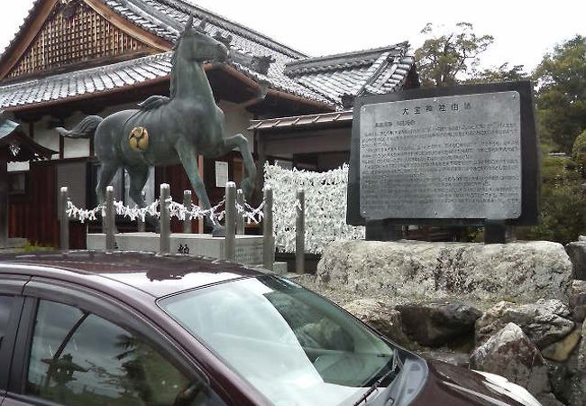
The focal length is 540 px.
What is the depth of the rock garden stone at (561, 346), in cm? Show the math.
Endpoints: (541, 354), (580, 330)
True size: about 36.3 cm
Size in the image = sqrt((580 - 541)^2 + (354 - 330)^2) = 46 px
Depth = focal length * true size / size in the image = 540 * 36.3 / 46 = 426.1 cm
